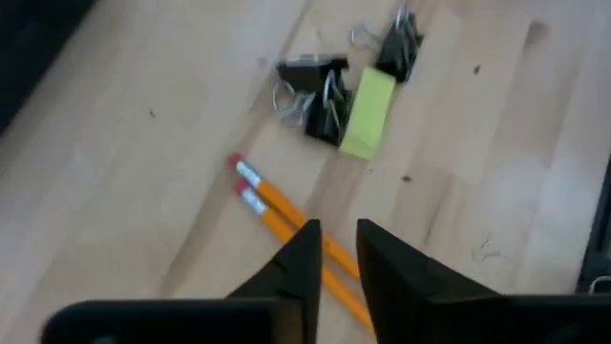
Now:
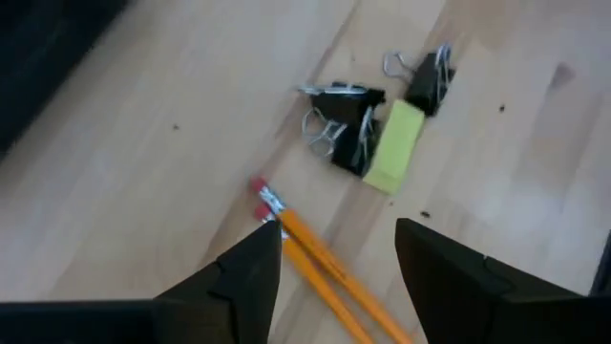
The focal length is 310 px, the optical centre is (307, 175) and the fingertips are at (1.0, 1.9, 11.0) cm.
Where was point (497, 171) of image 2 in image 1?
[478, 132]
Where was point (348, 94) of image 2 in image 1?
[316, 66]
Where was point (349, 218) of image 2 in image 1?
[329, 187]
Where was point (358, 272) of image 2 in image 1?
[341, 238]
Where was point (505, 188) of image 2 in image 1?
[487, 148]
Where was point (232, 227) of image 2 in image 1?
[215, 203]
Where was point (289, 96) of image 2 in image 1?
[259, 75]
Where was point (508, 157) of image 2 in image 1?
[488, 117]
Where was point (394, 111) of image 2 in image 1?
[364, 79]
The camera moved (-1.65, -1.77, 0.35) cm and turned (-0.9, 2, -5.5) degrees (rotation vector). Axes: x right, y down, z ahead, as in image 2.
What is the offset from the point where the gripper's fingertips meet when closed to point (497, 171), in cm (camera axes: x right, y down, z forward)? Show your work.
In image 1: (478, 132)
Lens distortion: small
With the camera's turn undone = (478, 132) rotated by (0.9, -2, 5.5) degrees = (468, 144)
Disparity in x = 468 − 497 = -29 px
Pixels from centre = 468 − 307 = 161 px
Depth = (focal length × move right − pixels from centre × move ahead) ÷ disparity = (310 × (-1.65) − 161 × 0.35) ÷ (-29) = (-511.5 − 56.35) ÷ (-29) = -567.85 ÷ (-29) = 19.6 cm
Right of the camera = (x − centre x) × depth ÷ focal length = (497 − 307) × 19.6 ÷ 310 = 12.0 cm
Down from the camera = (y − centre y) × depth ÷ focal length = (171 − 175) × 19.6 ÷ 310 = -0.3 cm
Offset = (right, down, depth) − fingertips = (12.0, -0.3, 19.6) − (1.0, 1.9, 11.0) = (11.0, -2.2, 8.6) cm
Is that point where the fingertips would close? no
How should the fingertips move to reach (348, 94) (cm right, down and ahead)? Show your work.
In image 1: (316, 66)
Lens distortion: small
With the camera's turn undone = (316, 66) rotated by (0.9, -2, 5.5) degrees = (316, 61)
Disparity in y = 61 − 94 = -33 px
Pixels from centre = 61 − 175 = -114 px
Depth = (focal length × move down − pixels from centre × move ahead) ÷ disparity = (310 × (-1.77) − (-114) × 0.35) ÷ (-33) = (-548.7 − (-39.9)) ÷ (-33) = -508.8 ÷ (-33) = 15.4 cm
Right of the camera = (x − centre x) × depth ÷ focal length = (348 − 307) × 15.4 ÷ 310 = 2.0 cm
Down from the camera = (y − centre y) × depth ÷ focal length = (94 − 175) × 15.4 ÷ 310 = -4.0 cm
Offset = (right, down, depth) − fingertips = (2.0, -4.0, 15.4) − (1.0, 1.9, 11.0) = (1.0, -5.9, 4.4) cm
Is that point where the fingertips would close? no
